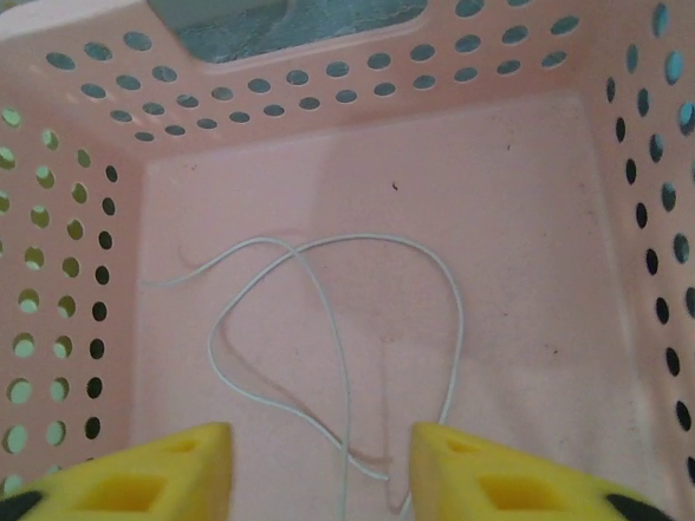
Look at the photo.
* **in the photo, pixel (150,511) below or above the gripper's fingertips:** Below
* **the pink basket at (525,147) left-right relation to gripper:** Right
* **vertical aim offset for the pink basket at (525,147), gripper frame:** Up 4 cm
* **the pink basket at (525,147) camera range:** 18 cm
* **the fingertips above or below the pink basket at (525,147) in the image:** Below
